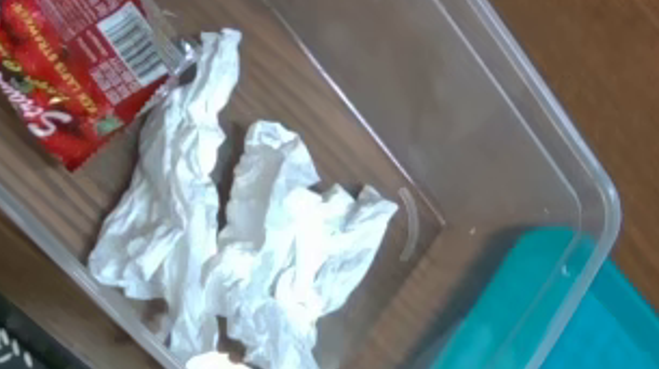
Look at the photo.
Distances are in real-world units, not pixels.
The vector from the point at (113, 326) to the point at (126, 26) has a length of 12.8 cm.
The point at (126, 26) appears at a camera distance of 28.1 cm.
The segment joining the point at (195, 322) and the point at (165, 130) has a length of 8.4 cm.
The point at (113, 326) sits 29.7 cm from the camera.
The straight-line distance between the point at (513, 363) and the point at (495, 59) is 12.3 cm.
